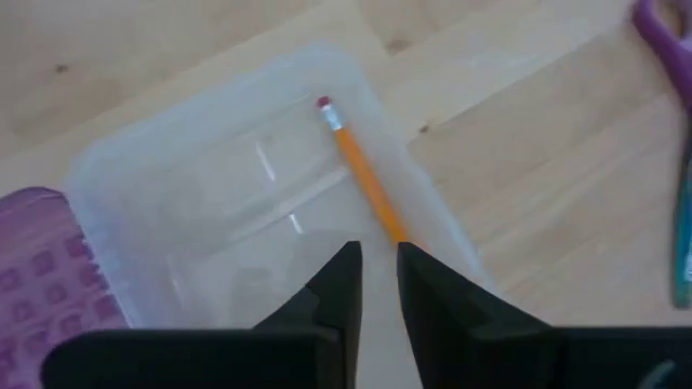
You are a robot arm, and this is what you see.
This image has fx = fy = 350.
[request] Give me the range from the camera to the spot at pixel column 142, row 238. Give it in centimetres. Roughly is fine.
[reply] 17
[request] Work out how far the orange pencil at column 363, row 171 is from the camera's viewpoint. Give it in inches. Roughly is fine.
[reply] 7
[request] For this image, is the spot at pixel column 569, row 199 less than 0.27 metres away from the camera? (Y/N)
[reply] Y
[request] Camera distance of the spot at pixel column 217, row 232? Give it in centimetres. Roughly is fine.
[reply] 17
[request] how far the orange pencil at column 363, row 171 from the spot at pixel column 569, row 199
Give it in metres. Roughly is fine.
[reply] 0.11
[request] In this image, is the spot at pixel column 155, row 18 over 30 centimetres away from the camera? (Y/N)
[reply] N
